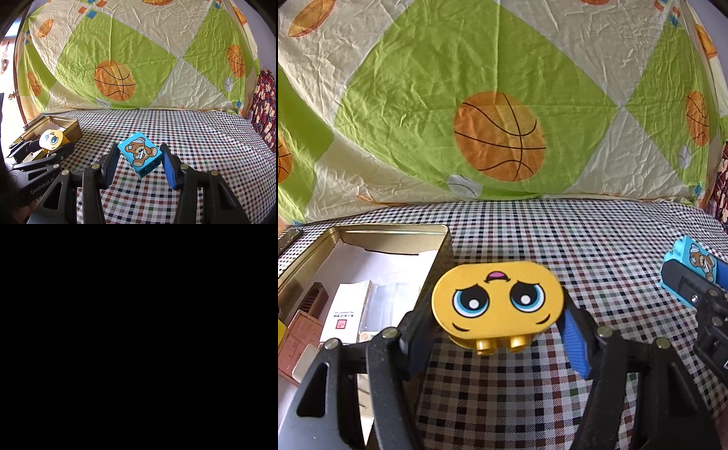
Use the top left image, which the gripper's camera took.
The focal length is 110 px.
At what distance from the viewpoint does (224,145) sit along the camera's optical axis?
0.213 m

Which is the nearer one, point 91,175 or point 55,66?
point 91,175

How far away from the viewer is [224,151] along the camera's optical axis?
0.640 feet

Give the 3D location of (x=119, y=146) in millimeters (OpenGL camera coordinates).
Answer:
(-21, -30, -108)

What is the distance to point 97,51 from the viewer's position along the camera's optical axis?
1.008 feet

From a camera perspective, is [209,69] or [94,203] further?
[209,69]

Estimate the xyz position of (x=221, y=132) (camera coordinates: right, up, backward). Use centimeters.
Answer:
(25.6, -4.4, -25.6)

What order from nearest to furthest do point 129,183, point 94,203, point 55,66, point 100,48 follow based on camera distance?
point 94,203
point 129,183
point 100,48
point 55,66

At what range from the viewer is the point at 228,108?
0.363m

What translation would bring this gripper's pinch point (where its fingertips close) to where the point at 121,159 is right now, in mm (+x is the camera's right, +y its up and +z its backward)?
(-39, -50, -79)

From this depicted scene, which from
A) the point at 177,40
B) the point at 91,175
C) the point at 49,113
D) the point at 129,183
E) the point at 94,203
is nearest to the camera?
the point at 94,203

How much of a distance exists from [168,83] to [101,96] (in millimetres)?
257

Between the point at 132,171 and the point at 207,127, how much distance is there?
27.0 centimetres

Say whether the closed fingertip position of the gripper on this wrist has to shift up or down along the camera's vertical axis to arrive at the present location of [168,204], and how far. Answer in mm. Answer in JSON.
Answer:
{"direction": "down", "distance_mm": 94}

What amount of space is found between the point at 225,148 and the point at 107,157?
285 millimetres

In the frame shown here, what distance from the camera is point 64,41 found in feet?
0.893

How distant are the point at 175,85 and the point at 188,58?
113 mm

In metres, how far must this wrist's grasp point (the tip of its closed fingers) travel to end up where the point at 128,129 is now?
0.188

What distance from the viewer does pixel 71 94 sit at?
16.16 inches

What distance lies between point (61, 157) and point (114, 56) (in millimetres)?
343

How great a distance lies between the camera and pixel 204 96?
362 millimetres

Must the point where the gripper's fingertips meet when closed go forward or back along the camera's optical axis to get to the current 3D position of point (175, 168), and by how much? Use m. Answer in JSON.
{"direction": "back", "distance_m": 0.057}

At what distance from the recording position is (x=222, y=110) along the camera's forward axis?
0.373 m

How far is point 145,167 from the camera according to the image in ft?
0.295

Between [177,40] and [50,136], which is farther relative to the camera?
[177,40]

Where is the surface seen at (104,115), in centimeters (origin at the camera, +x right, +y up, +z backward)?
(-13.7, 1.3, -39.9)

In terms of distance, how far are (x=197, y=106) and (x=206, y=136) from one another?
0.168 metres
